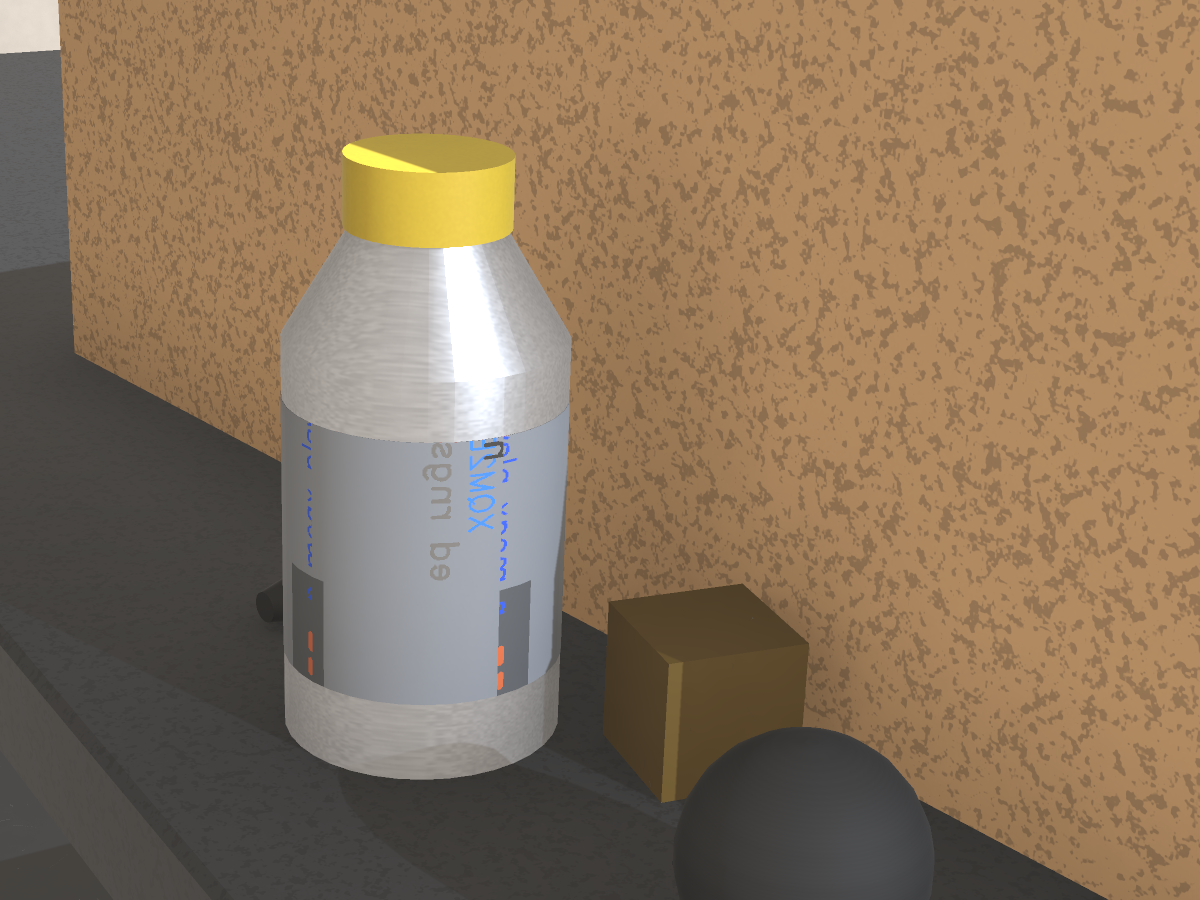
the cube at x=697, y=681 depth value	38 cm.
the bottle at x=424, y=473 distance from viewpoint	37 cm.
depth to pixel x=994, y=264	36 cm.
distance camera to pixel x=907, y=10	36 cm.
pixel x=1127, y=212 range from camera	34 cm.
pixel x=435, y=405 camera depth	37 cm.
